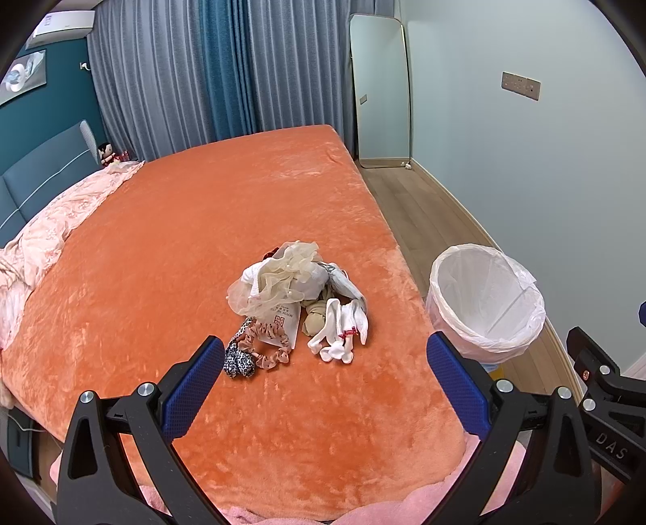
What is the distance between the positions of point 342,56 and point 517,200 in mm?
1624

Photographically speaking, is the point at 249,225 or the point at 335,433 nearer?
the point at 335,433

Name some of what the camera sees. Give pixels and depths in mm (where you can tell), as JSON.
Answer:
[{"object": "orange bed", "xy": [202, 226], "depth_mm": 644}, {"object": "leopard scrunchie", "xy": [238, 362], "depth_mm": 324}, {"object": "pink scrunchie", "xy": [267, 345], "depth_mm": 370}, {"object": "mirror", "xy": [382, 93]}]

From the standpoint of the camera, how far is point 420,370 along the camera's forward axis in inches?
12.44

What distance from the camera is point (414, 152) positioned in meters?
1.925

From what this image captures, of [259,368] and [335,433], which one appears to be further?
[259,368]

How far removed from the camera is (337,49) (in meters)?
1.390

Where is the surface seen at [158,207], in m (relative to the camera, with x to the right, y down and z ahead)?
(-0.643, -0.211, 0.790)

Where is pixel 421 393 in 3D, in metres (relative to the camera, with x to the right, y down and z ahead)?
(0.134, 0.180, 0.290)

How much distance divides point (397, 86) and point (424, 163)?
2.372 feet

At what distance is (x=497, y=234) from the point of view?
1097mm

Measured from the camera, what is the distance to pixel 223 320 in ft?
1.342

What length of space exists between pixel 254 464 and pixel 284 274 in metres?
0.269

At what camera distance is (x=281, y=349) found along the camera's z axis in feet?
1.149

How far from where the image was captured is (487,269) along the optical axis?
473 millimetres

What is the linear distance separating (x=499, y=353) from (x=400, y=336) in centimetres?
16.8

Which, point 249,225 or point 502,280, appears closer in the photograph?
point 502,280

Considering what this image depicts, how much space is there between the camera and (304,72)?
1513 millimetres
